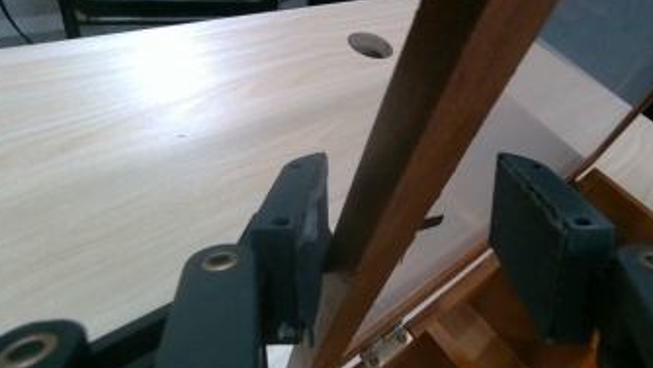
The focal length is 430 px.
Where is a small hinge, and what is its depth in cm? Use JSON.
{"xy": [386, 349], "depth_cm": 17.3}
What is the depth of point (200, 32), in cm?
37.9
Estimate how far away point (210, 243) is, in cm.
24.1
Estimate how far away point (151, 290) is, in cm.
21.5
